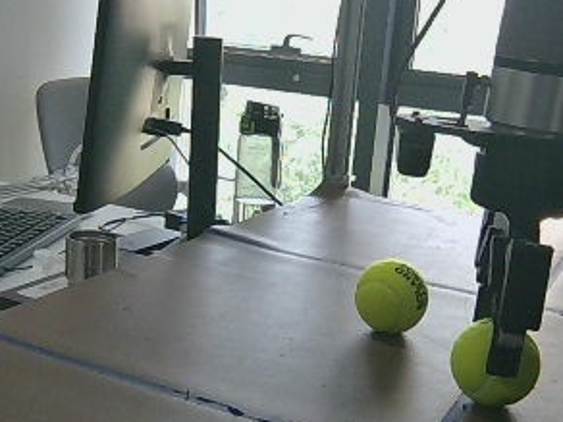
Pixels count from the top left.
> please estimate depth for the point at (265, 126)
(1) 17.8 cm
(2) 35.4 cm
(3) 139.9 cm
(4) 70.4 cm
3
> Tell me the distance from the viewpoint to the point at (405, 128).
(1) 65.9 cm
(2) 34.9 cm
1
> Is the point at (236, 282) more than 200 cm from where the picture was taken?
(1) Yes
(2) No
2
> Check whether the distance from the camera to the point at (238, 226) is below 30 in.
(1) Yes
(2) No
2
